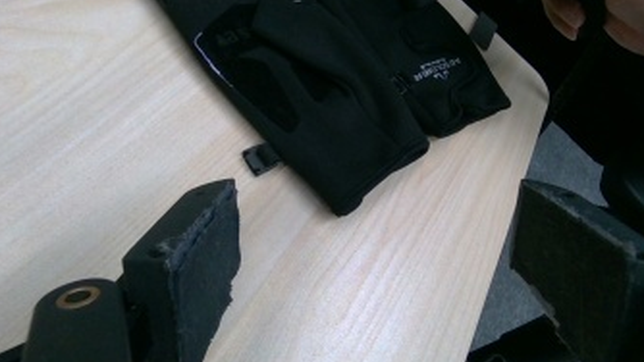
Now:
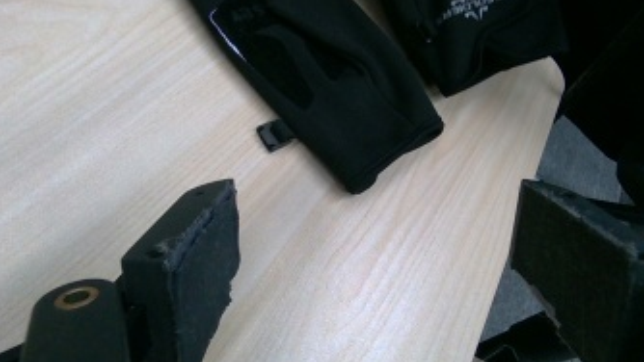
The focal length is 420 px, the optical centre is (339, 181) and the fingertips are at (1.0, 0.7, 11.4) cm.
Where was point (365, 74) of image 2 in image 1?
[350, 94]
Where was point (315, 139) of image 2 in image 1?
[301, 162]
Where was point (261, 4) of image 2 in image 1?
[246, 27]
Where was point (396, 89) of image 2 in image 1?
[380, 109]
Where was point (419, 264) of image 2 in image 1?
[405, 285]
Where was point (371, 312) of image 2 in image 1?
[358, 335]
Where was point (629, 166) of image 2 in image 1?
[611, 178]
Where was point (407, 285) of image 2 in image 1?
[394, 307]
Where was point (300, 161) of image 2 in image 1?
[286, 185]
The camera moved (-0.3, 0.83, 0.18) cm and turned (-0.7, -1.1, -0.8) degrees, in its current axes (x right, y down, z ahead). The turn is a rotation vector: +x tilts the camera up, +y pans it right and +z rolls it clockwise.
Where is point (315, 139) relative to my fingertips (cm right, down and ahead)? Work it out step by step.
Match in image 1: (301, 162)
Lens distortion: small
With the camera's turn undone = (301, 162) rotated by (0.7, 1.1, 0.8) degrees = (309, 156)
Parallax in y = 156 - 139 = 17 px
Pixels from centre = 156 - 181 = -25 px
Depth = (focal length * move down - pixels from centre * move ahead) / parallax = (420 * 0.83 - (-25) * 0.18) / 17 = (348.6 - (-4.5)) / 17 = 353.1 / 17 = 20.8 cm
Right of the camera = (x - centre x) * depth / focal length = (315 - 339) * 20.8 / 420 = -1.2 cm
Down from the camera = (y - centre y) * depth / focal length = (139 - 181) * 20.8 / 420 = -2.1 cm
From the fingertips = (right, down, depth) - fingertips = (-1.2, -2.1, 20.8) - (1.0, 0.7, 11.4) = (-2.2, -2.8, 9.4) cm
Between the fingers? no
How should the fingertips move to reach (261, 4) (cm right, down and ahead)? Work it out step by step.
Match in image 1: (246, 27)
Lens distortion: small
With the camera's turn undone = (246, 27) rotated by (0.7, 1.1, 0.8) degrees = (256, 21)
Parallax in y = 21 - 4 = 17 px
Pixels from centre = 21 - 181 = -160 px
Depth = (focal length * move down - pixels from centre * move ahead) / parallax = (420 * 0.83 - (-160) * 0.18) / 17 = (348.6 - (-28.8)) / 17 = 377.4 / 17 = 22.2 cm
Right of the camera = (x - centre x) * depth / focal length = (261 - 339) * 22.2 / 420 = -4.1 cm
Down from the camera = (y - centre y) * depth / focal length = (4 - 181) * 22.2 / 420 = -9.4 cm
From the fingertips = (right, down, depth) - fingertips = (-4.1, -9.4, 22.2) - (1.0, 0.7, 11.4) = (-5.1, -10.1, 10.8) cm
Between the fingers? no
